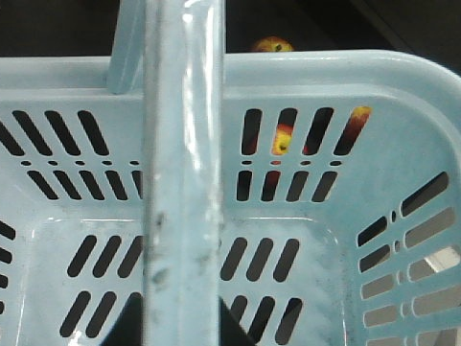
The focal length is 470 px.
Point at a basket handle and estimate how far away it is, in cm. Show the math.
Position in the image: (183, 192)
Edges: (144, 229), (218, 230)
Size in pixels = sqrt((218 - 144)**2 + (230 - 229)**2) = 74 px
True size ~ 1.3 cm
Depth = focal length * true size / size in pixels = 470 * 1.3 / 74 = 8.3 cm
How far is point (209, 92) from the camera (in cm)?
9.0
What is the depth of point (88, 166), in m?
0.287
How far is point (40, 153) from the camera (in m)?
0.279
